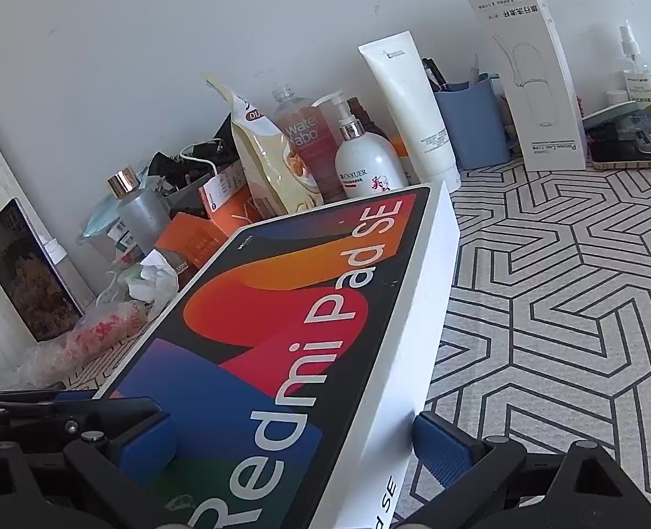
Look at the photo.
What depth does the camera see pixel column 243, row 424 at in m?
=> Pixel column 243, row 424 lies at roughly 0.124 m from the camera.
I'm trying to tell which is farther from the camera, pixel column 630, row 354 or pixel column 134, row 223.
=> Of pixel column 630, row 354 and pixel column 134, row 223, the camera is farther from pixel column 134, row 223.
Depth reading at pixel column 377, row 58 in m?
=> The distance from the camera to pixel column 377, row 58 comes out to 0.372 m.
